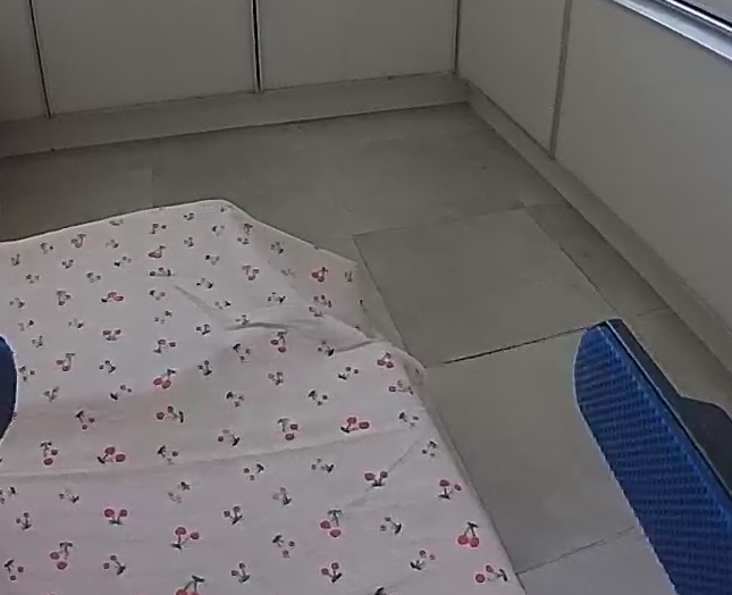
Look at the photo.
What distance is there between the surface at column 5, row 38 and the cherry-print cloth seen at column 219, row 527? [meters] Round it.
I get 1.06 m.

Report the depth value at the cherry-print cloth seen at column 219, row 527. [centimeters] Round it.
Roughly 38 cm.

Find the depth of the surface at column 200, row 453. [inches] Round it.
It's about 17 in away.

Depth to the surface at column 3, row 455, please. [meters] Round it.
Its depth is about 0.40 m.

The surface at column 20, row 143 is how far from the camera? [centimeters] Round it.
Somewhere near 121 cm.

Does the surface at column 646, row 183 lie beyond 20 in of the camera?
yes

